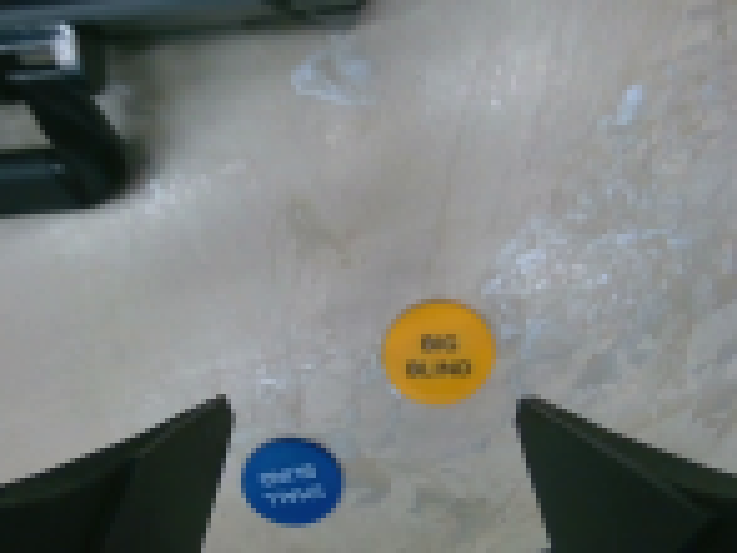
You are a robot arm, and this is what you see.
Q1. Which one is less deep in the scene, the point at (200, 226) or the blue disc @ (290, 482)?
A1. point at (200, 226)

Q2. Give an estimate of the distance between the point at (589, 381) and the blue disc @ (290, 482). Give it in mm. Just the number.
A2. 148

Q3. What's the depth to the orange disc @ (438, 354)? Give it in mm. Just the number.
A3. 218

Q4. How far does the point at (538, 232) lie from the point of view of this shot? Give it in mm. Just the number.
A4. 205

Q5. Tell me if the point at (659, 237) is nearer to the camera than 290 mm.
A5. Yes

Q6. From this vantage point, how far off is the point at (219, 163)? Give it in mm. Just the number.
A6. 201

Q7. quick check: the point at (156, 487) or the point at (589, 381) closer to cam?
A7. point at (156, 487)

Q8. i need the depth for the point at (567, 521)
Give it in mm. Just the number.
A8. 105

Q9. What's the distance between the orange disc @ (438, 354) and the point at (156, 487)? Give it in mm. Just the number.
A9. 143

